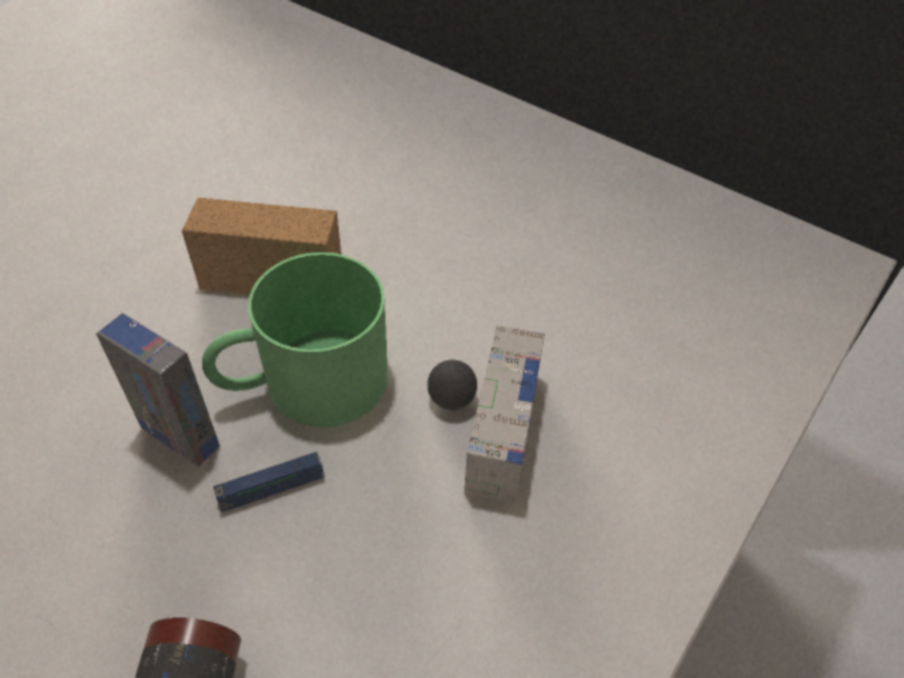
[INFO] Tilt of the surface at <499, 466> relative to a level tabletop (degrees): 88°
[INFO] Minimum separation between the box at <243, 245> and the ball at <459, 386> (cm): 13 cm
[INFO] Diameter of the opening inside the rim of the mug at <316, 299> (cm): 9 cm
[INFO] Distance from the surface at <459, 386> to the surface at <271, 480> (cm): 15 cm
